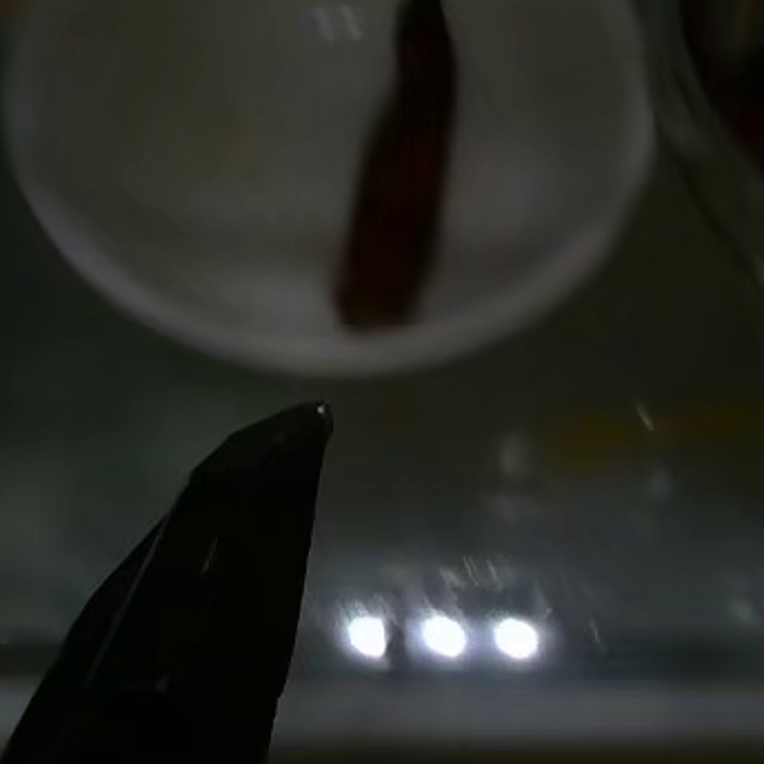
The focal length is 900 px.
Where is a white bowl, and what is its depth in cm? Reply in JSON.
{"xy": [203, 65], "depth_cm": 25.7}
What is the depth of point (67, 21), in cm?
22.5
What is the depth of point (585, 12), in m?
0.250
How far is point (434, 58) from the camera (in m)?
0.264
